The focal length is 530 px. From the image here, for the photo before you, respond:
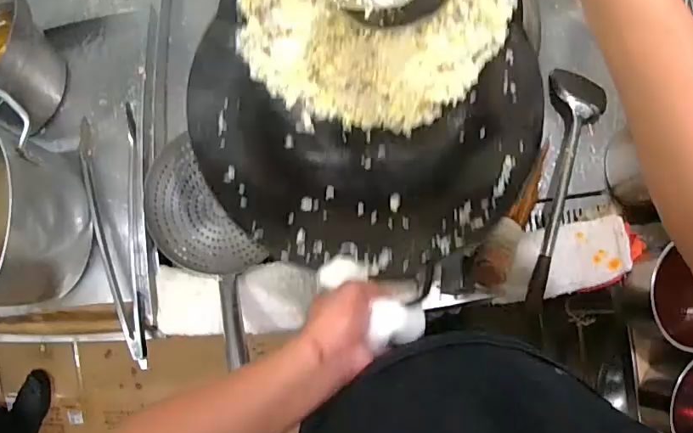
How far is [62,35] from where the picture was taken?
85.5 cm

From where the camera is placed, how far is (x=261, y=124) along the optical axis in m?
0.70

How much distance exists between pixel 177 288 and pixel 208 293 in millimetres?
52

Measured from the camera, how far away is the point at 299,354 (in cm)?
48.1

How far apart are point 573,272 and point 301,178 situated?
43.6 centimetres

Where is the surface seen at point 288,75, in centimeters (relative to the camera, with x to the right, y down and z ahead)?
(-8.2, -18.8, 69.0)

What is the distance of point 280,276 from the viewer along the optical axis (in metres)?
0.76

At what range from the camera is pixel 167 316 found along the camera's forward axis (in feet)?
2.48

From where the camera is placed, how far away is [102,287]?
2.560ft

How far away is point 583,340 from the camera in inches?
42.57

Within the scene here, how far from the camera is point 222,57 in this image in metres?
0.65

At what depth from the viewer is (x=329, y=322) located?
1.646ft

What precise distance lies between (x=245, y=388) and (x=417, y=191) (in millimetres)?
362

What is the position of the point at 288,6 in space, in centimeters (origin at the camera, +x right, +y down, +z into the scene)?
(-8.3, -26.8, 63.9)

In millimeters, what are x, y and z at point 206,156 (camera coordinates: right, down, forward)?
(-177, -71, 636)
